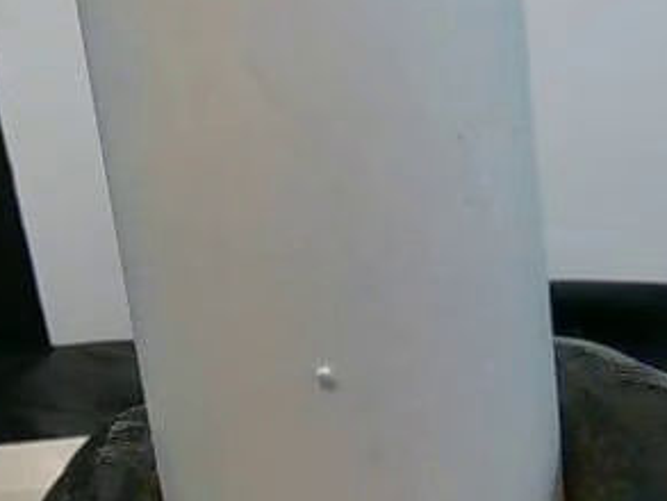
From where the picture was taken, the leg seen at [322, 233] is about 6.3 cm away.
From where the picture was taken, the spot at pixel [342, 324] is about 6.4 cm away.
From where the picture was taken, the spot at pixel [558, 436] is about 7.4 cm away.
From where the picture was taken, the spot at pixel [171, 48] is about 6.3 cm away.
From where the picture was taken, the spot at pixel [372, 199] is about 6.3 cm away.
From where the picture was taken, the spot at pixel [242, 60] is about 6.2 cm away.
